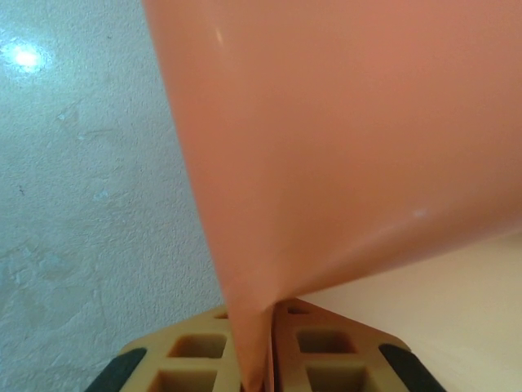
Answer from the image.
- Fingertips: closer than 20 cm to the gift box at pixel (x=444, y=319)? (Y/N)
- Y
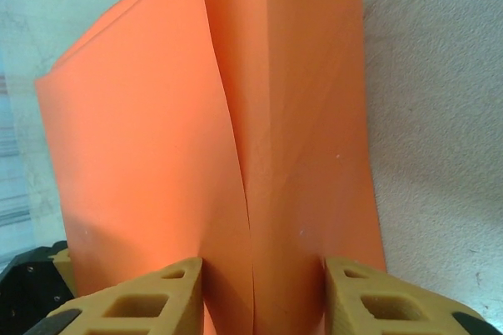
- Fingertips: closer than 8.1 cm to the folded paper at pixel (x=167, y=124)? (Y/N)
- Y
